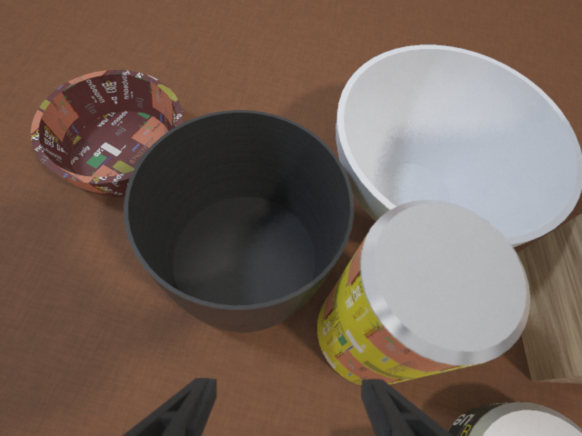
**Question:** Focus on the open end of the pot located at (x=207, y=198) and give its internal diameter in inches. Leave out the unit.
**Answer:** 4.3

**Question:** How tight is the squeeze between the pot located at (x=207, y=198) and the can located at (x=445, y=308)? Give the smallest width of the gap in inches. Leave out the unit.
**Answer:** 0.2

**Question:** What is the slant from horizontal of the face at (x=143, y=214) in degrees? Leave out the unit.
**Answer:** 88

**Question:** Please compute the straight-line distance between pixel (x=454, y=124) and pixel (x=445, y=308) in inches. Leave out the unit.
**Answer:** 7.9

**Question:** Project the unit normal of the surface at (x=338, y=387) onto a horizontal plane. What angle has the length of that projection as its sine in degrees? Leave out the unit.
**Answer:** 0

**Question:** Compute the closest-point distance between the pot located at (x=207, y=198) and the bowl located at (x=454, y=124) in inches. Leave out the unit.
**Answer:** 0.3

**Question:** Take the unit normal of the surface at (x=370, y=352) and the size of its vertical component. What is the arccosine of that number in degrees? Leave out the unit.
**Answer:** 90

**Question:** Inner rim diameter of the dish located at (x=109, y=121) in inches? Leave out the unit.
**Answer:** 3.6

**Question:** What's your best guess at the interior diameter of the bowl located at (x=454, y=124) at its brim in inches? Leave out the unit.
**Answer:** 5.5

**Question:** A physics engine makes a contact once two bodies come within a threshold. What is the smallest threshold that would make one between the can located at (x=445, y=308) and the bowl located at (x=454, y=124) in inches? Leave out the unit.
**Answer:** 0.2

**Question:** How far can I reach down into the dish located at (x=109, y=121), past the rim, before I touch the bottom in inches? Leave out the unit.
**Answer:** 1.2

